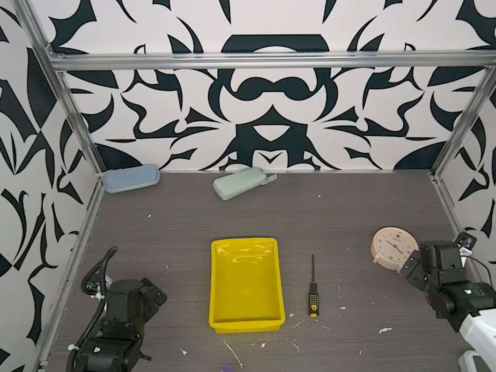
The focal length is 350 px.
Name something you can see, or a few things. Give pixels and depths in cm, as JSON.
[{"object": "black yellow screwdriver", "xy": [313, 298], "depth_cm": 91.3}, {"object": "yellow plastic bin", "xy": [246, 296], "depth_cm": 93.8}, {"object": "blue-grey rectangular case", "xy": [122, 179], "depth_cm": 119.0}, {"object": "mint green rectangular case", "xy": [227, 188], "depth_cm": 116.4}]
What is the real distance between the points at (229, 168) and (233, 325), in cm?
60.5
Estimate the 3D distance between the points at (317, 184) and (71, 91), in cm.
82.9
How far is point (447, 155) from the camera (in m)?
1.195
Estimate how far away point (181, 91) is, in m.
1.046
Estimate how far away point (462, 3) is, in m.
0.864
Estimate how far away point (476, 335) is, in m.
0.528
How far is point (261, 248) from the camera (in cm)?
102.5
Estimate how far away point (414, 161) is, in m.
1.243
